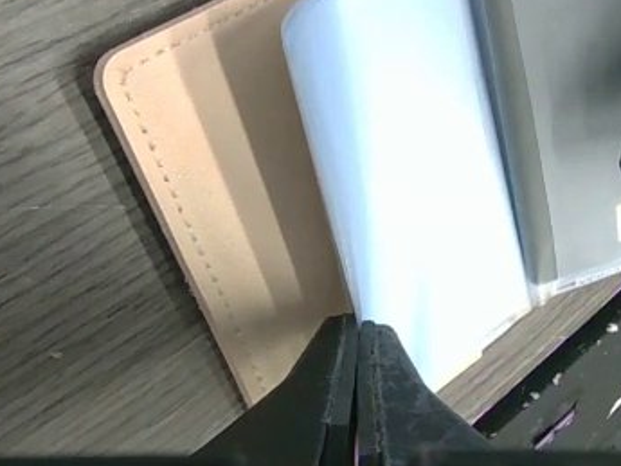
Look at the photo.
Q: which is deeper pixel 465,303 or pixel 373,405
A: pixel 465,303
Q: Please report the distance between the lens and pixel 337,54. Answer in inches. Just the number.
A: 5.5
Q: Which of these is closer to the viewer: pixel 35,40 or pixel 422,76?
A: pixel 35,40
